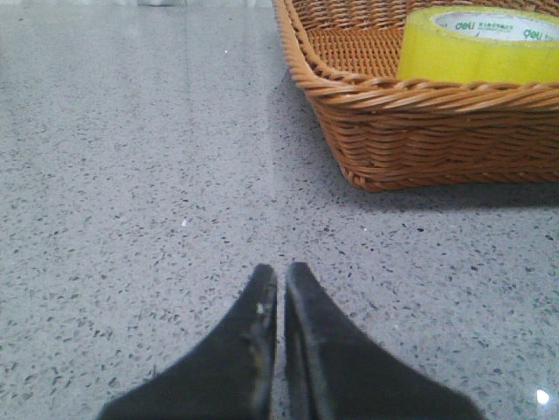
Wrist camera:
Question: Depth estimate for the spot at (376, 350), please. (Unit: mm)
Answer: Roughly 71 mm

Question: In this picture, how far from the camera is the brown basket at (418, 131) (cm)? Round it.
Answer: Roughly 19 cm

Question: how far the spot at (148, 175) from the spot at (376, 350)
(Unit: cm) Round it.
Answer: Roughly 20 cm

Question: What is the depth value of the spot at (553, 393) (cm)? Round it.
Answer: Roughly 14 cm

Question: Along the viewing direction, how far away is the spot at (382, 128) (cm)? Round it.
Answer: Roughly 19 cm

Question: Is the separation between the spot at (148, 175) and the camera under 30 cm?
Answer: Yes

